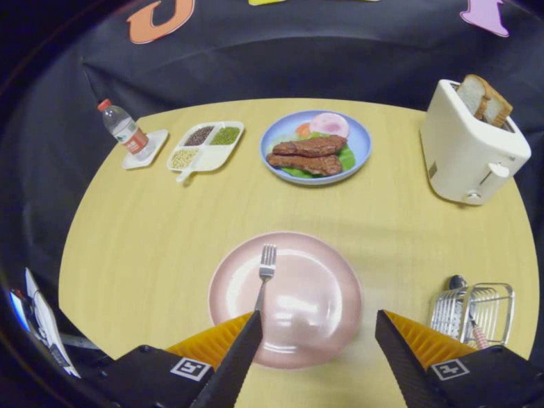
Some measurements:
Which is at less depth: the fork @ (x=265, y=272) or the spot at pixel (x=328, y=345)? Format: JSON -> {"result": "spot at pixel (x=328, y=345)"}
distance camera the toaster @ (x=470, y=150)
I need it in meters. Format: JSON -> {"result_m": 0.198}
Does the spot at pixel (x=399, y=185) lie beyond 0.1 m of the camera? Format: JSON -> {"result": true}
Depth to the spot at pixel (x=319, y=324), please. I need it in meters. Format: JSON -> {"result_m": 0.243}
